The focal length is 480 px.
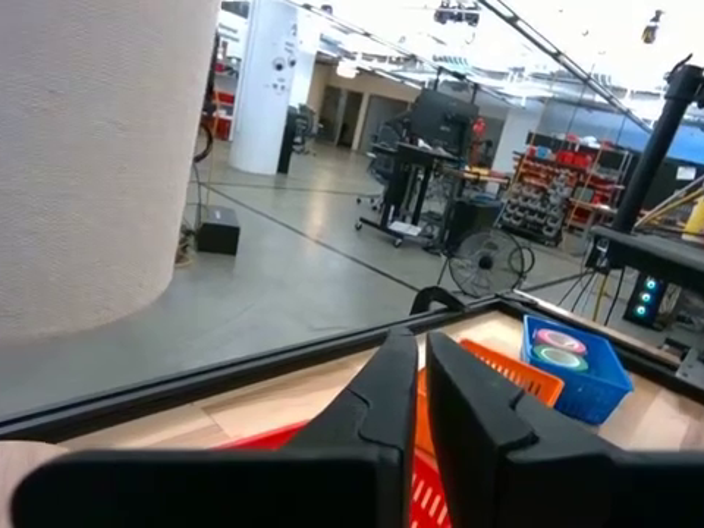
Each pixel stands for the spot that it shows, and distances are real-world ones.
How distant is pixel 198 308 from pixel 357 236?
1.751m

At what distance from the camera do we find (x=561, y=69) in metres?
4.205

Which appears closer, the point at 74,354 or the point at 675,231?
the point at 675,231

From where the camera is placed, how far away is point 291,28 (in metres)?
4.010

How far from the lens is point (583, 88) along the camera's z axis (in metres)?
4.178

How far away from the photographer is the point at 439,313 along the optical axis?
0.697m

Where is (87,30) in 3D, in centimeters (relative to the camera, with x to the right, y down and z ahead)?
(-7.0, -6.2, 12.9)

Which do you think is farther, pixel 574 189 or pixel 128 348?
pixel 574 189

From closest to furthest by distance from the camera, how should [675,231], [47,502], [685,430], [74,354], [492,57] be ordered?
[47,502] < [685,430] < [675,231] < [74,354] < [492,57]

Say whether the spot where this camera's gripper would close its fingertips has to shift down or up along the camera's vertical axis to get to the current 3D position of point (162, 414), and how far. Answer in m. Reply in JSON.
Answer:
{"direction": "down", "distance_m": 0.098}

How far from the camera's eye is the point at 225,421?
383 mm

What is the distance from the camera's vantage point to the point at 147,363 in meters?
1.612

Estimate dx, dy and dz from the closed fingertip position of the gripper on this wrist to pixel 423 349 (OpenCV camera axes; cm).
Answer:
(6.6, 7.8, 43.3)

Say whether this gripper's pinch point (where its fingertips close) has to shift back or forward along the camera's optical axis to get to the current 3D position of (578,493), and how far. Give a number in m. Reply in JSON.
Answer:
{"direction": "back", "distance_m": 0.069}

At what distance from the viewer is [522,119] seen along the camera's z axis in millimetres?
4357

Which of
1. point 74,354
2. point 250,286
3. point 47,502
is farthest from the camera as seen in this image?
point 250,286

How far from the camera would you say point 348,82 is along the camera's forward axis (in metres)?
4.775

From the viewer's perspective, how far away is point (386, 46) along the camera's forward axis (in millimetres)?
4569

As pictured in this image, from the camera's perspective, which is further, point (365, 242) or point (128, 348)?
point (365, 242)

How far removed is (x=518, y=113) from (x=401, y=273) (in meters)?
2.321

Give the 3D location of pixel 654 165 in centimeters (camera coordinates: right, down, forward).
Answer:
(69.0, -22.6, 104.0)

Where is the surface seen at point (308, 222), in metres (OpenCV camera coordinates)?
(-0.333, -0.326, 3.746)

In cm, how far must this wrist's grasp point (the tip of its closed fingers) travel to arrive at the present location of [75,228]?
10.9

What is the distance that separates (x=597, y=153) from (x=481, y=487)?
14.669ft

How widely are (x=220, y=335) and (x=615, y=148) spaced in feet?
11.846

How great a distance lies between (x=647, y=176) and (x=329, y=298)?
1689mm

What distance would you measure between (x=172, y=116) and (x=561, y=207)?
423.8 cm
